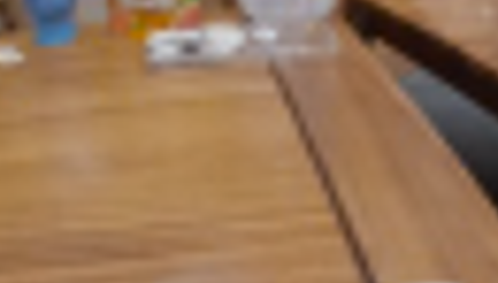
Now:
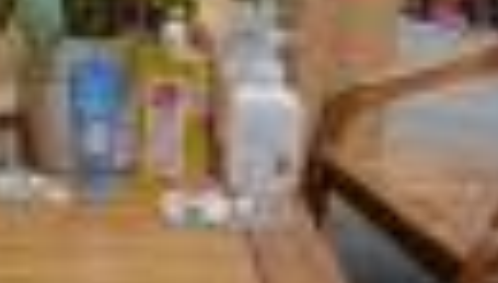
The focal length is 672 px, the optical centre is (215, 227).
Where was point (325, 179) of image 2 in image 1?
[368, 22]
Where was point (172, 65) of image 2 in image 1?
out of view
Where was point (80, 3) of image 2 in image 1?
out of view
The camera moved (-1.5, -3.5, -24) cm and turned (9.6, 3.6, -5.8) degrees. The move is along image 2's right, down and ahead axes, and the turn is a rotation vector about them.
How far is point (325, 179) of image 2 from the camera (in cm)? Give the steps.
Same point in image 1: (368, 22)
Lens distortion: too large to triangulate
Depth ≈ 150.1 cm
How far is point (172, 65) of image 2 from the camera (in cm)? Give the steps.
Same point in image 1: out of view, so can't triangulate
Depth ≈ 74.7 cm
